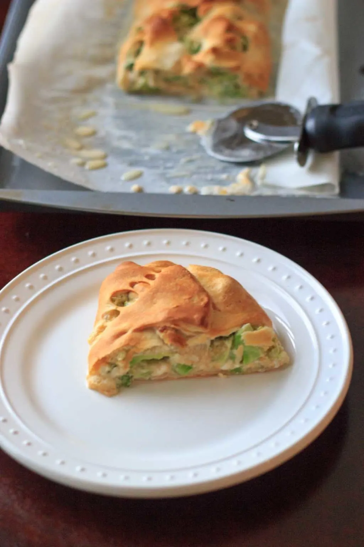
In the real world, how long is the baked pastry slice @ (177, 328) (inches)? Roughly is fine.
approximately 4 inches
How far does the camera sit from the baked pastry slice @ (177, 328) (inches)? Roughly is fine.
approximately 20 inches
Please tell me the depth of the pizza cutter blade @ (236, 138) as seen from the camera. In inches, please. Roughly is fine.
approximately 29 inches
